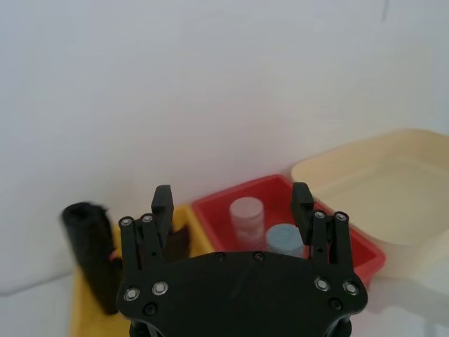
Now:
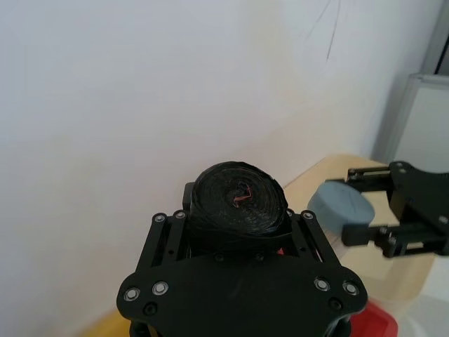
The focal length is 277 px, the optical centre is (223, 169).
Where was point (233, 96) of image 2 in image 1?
[267, 56]
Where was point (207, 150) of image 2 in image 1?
[242, 100]
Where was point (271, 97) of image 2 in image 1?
[310, 59]
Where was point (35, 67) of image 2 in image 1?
[120, 32]
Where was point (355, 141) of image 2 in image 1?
[447, 117]
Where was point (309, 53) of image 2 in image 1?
[358, 17]
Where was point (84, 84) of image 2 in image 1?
[147, 43]
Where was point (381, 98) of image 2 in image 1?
out of view
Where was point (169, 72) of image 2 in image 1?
[207, 36]
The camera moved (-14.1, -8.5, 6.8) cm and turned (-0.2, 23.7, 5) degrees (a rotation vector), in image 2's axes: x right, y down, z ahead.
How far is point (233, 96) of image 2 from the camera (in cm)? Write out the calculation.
Match in image 1: (267, 56)
Lens distortion: small
Corrected for the turn = (267, 56) rotated by (0.2, -23.7, -5) degrees = (140, 53)
Disparity in x = 140 − 233 = -93 px
Pixels from centre = 140 − 223 = -83 px
Depth = (focal length × move right − pixels from centre × move ahead) / disparity = (277 × (-14.1) − (-83) × 6.8) / (-93) = (-3905.7 − (-564.4)) / (-93) = -3341.3 / (-93) = 35.9 cm
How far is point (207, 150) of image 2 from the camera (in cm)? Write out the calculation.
Match in image 1: (242, 100)
Lens distortion: small
Corrected for the turn = (242, 100) rotated by (0.2, -23.7, -5) degrees = (117, 98)
Disparity in x = 117 − 207 = -90 px
Pixels from centre = 117 − 223 = -106 px
Depth = (focal length × move right − pixels from centre × move ahead) / disparity = (277 × (-14.1) − (-106) × 6.8) / (-90) = (-3905.7 − (-720.8)) / (-90) = -3184.9 / (-90) = 35.4 cm
